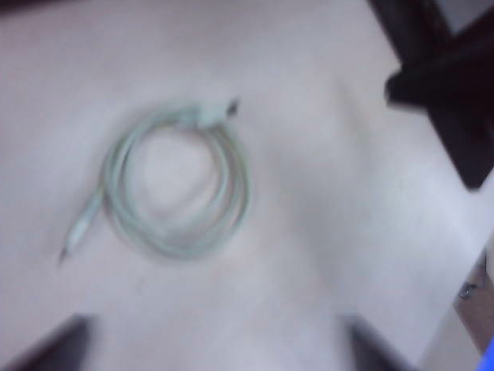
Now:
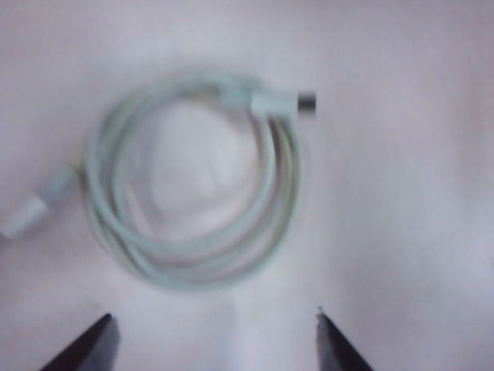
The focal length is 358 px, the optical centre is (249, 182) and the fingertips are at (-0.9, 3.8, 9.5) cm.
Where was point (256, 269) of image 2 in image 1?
[238, 226]
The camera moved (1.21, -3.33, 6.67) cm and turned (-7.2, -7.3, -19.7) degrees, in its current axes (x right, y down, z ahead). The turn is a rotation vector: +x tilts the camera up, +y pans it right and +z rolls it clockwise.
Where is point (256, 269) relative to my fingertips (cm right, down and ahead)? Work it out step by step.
In image 1: (238, 226)
Lens distortion: small
Without the rotation = (238, 226) rotated by (7.2, 7.3, 19.7) degrees = (276, 183)
Parallax in y = 183 - 269 = -86 px
Pixels from centre = 183 - 182 = 1 px
Depth = (focal length * move down - pixels from centre * move ahead) / parallax = (358 * (-3.33) - 1 * 6.67) / (-86) = (-1192.14 - 6.67) / (-86) = -1198.81 / (-86) = 13.9 cm
Right of the camera = (x - centre x) * depth / focal length = (256 - 249) * 13.9 / 358 = 0.3 cm
Down from the camera = (y - centre y) * depth / focal length = (269 - 182) * 13.9 / 358 = 3.4 cm
Offset = (right, down, depth) - fingertips = (0.3, 3.4, 13.9) - (-0.9, 3.8, 9.5) = (1.2, -0.4, 4.4) cm
Would closing now pinch that exact spot? no
